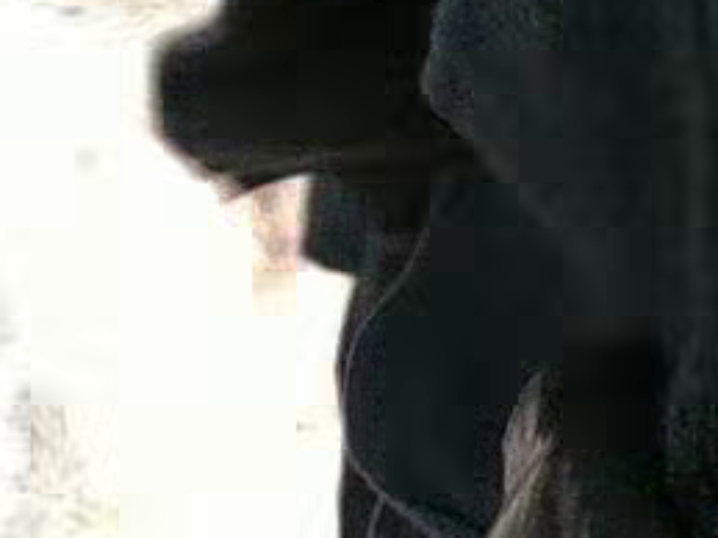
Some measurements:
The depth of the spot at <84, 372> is 873 mm.
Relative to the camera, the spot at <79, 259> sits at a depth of 922 mm.
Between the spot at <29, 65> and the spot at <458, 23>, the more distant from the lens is the spot at <29, 65>.
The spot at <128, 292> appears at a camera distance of 909 mm.
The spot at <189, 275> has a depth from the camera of 919 mm.
